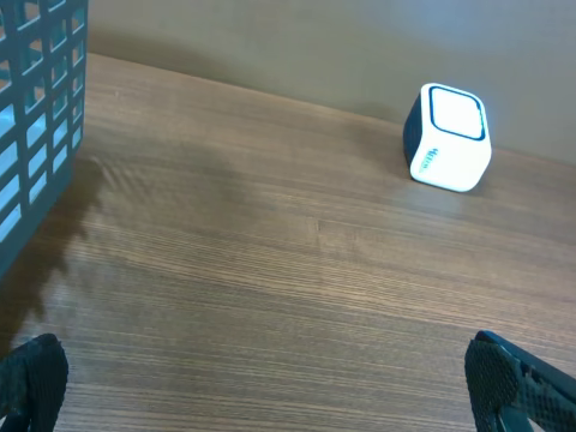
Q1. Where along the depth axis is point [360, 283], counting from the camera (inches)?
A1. 13.3

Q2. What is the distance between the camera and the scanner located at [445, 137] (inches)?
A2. 18.4

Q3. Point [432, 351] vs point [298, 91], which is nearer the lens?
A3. point [432, 351]

